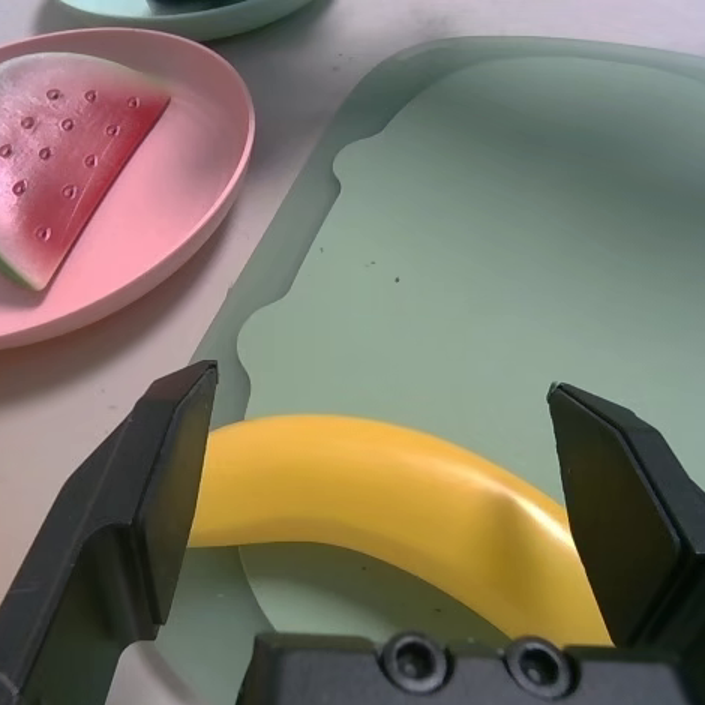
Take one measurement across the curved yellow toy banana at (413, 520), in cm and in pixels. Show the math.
Real size ≈ 3.5 cm
Opposite edges: (400, 568), (437, 438)
Size in the image = √((437 - 400)² + (568 - 438)²) = 135 px
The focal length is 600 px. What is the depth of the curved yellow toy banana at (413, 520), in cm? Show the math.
Depth = focal length · real size / size in the image = 600 · 3.5 / 135 = 15.6 cm
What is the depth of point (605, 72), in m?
0.30
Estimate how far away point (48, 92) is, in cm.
26.6
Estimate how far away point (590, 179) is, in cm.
25.5
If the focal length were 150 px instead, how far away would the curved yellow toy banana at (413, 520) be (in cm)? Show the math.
Depth = focal length · real size / size in the image = 150 · 3.5 / 135 = 3.9 cm
